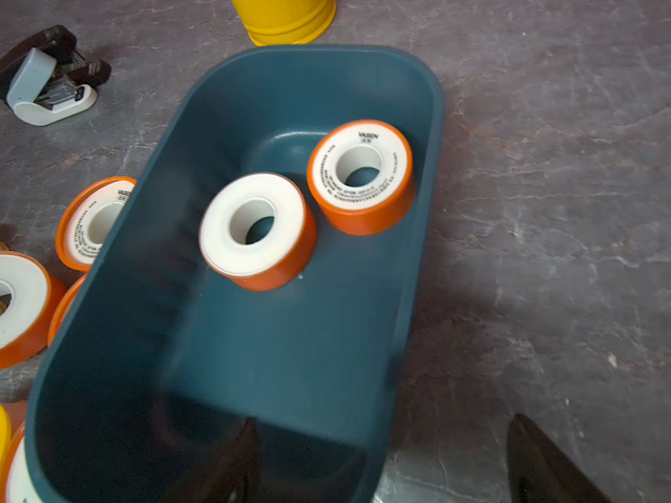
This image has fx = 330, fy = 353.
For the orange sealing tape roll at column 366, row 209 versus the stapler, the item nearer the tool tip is the orange sealing tape roll.
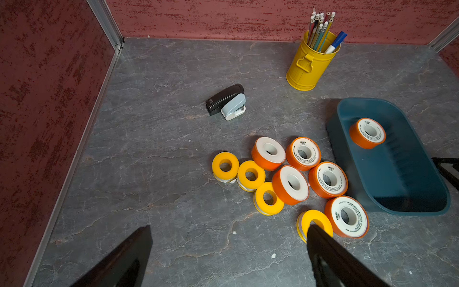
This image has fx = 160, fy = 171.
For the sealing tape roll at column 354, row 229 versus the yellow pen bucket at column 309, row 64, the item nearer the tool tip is the sealing tape roll.
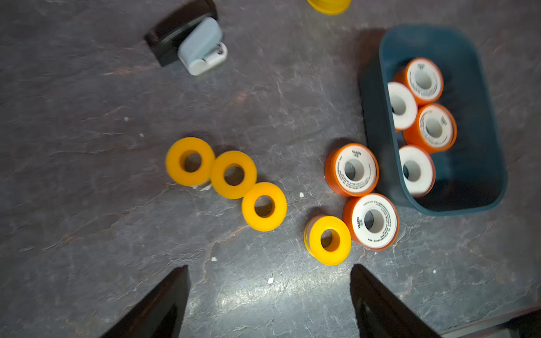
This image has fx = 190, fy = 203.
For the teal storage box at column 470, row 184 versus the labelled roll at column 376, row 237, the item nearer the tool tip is the labelled roll.
